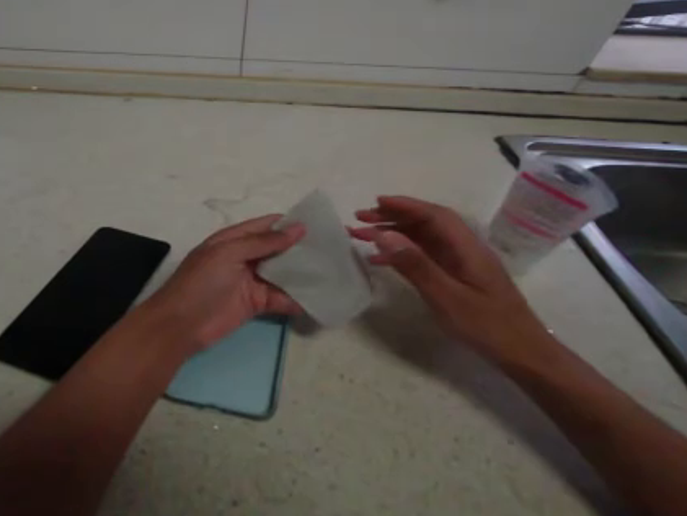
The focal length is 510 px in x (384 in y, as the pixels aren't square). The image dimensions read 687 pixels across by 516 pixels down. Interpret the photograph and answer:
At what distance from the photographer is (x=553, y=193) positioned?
43.5 centimetres

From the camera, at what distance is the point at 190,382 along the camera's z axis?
380 millimetres

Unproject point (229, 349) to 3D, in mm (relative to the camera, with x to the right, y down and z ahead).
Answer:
(-84, 84, 400)

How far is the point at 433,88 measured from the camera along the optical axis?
0.689 metres

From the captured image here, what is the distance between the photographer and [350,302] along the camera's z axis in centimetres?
39.3

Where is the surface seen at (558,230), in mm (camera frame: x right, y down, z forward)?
(157, -34, 455)

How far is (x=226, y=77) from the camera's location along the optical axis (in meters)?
0.631

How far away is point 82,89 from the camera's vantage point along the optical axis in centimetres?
61.9

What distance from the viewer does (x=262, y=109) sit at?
2.170ft

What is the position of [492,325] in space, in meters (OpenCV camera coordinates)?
(0.079, 0.044, 0.355)

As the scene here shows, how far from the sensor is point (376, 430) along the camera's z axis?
39.9cm

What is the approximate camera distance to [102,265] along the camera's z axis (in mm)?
421
